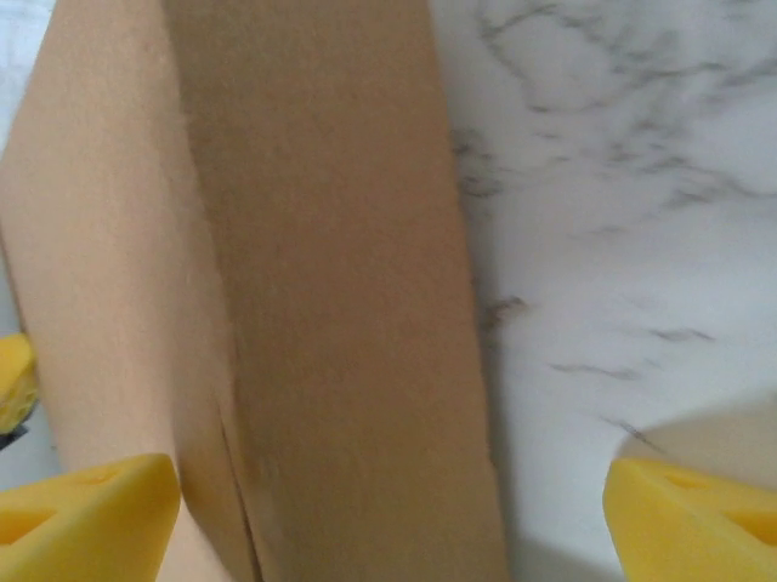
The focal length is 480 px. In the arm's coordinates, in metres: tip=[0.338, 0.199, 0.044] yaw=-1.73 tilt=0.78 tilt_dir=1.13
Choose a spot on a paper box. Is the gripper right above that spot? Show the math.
Paper box: at (328, 279)
Going straight down, the gripper lands at: (391, 479)
Gap right in the image ≈ -0.002 m
Gap up in the image ≈ 0.042 m
Image right, in the arm's axes = (cos(yaw), sin(yaw)) = (cos(-1.73), sin(-1.73)) = (-0.159, -0.987)
Image up, in the arm's axes = (-sin(yaw), cos(yaw)) = (0.987, -0.159)
Move = gap right × image right + gap up × image up = -0.002 × (-0.159, -0.987) + 0.042 × (0.987, -0.159) = (0.042, -0.005) m
Target = tip + move = (0.338, 0.199) + (0.042, -0.005) = (0.380, 0.194) m
Distance to move = √(0.042² + (-0.005)²) = 0.042 m
Lined up (within 0.02 m)? 0.042 ≥ 0.02, so no
